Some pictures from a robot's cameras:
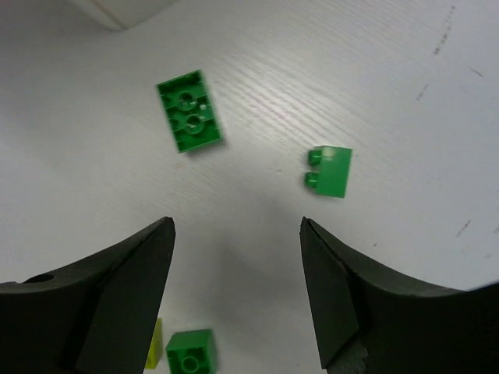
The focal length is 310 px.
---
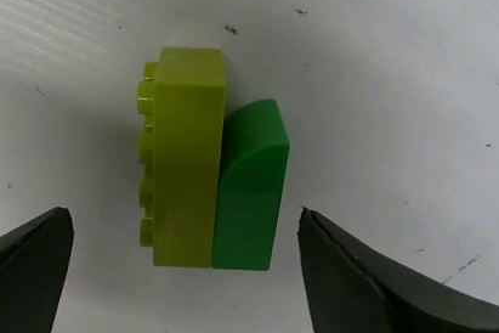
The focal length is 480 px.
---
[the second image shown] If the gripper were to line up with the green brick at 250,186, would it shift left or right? Right.
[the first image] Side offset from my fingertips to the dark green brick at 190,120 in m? Left 0.034 m.
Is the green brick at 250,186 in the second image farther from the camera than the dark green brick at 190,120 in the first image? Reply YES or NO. NO.
